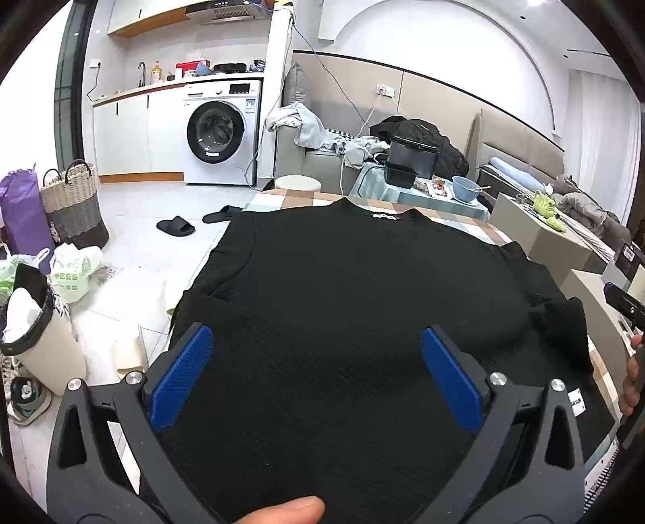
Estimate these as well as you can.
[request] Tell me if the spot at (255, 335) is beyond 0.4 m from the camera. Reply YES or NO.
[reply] NO.
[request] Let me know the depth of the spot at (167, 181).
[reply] Roughly 2.28 m from the viewpoint.
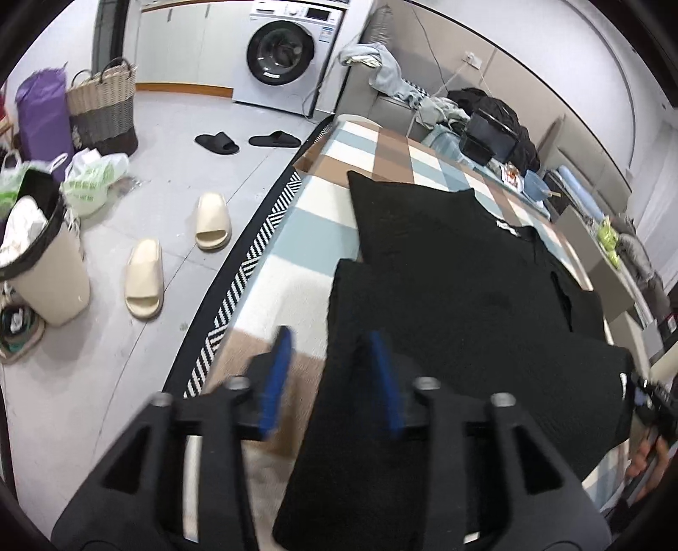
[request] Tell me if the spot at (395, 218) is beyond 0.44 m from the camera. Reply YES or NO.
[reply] NO.
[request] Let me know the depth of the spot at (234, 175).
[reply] Roughly 1.17 m from the viewpoint.
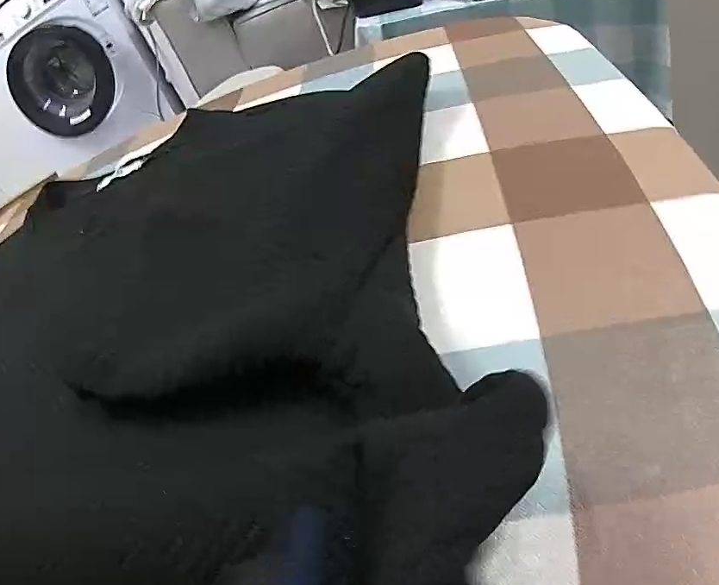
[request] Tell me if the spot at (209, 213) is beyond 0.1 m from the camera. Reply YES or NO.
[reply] YES.
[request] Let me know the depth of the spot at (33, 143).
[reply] Roughly 2.19 m from the viewpoint.
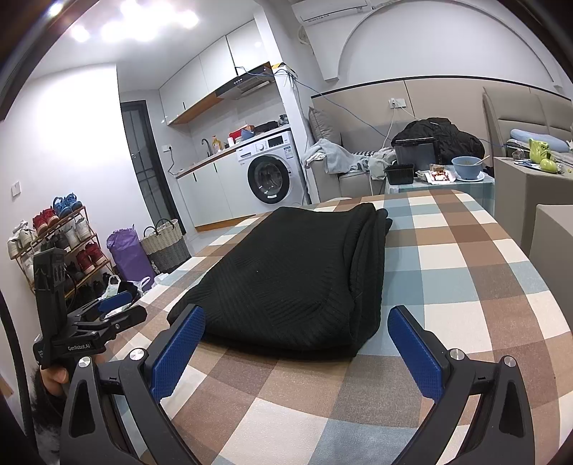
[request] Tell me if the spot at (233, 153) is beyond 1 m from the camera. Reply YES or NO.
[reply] YES.
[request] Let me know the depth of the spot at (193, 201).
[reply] Roughly 3.28 m from the viewpoint.
